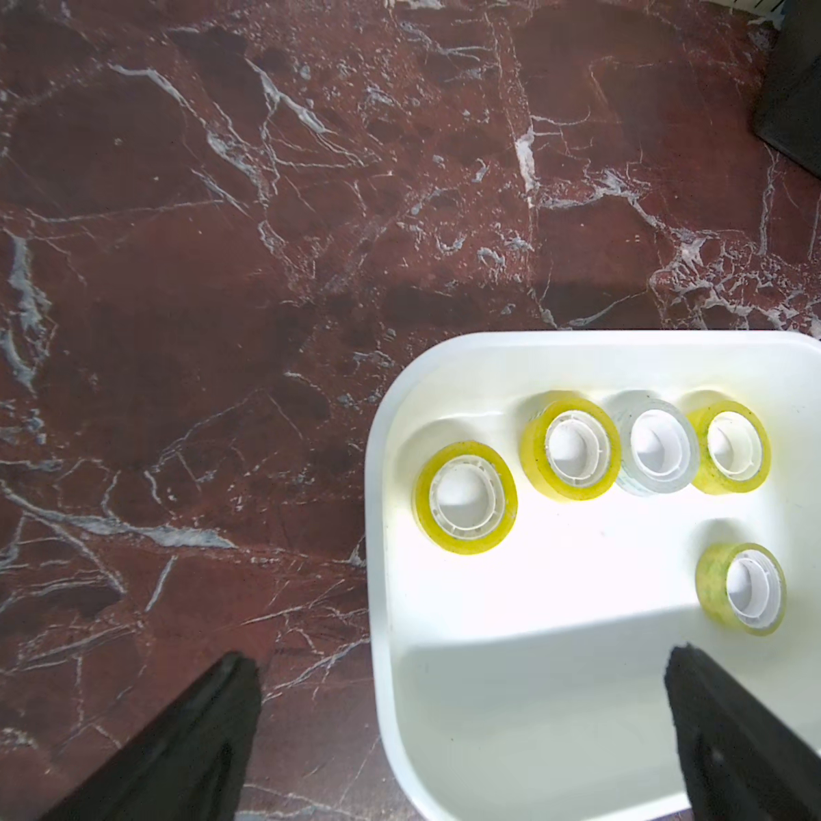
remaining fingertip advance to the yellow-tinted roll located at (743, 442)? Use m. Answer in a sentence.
For the fingertips to be even with the yellow-tinted roll located at (743, 442), the arm must advance 0.160 m.
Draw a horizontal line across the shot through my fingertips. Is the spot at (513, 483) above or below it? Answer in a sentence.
In the shot, the spot at (513, 483) is above the fingertips.
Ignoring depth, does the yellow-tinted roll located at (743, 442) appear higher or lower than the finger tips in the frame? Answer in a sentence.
The yellow-tinted roll located at (743, 442) is higher in the frame.
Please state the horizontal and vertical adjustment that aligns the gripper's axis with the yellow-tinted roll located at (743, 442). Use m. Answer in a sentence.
The sideways and vertical offset from the gripper's axis to the yellow-tinted roll located at (743, 442) is 0.159 m right and 0.045 m down.
